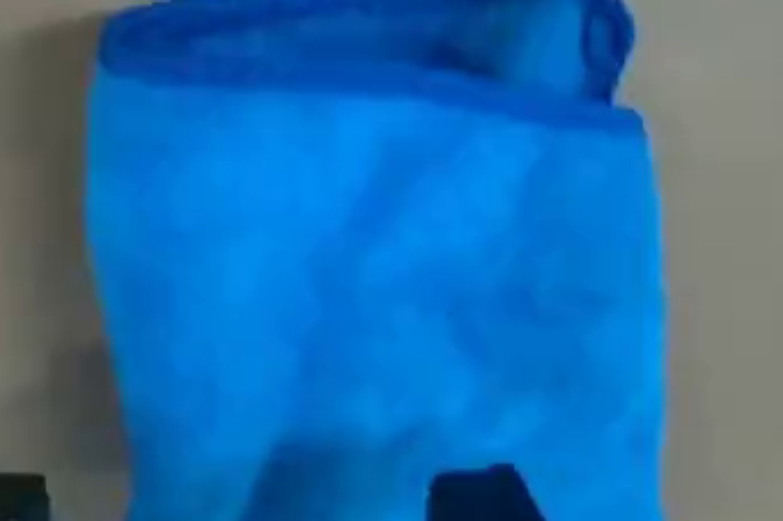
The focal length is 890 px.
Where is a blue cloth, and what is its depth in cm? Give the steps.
Position in the image: (377, 253)
Opposite edges: (119, 376), (663, 333)
Apparent span = sqrt((663 - 119)**2 + (376 - 333)**2) = 546 px
True span ~ 10.0 cm
Distance = focal length * true span / apparent span = 890 * 10.0 / 546 = 16.3 cm
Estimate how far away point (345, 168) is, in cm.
14.4
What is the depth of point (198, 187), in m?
0.139
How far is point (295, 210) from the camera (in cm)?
14.4
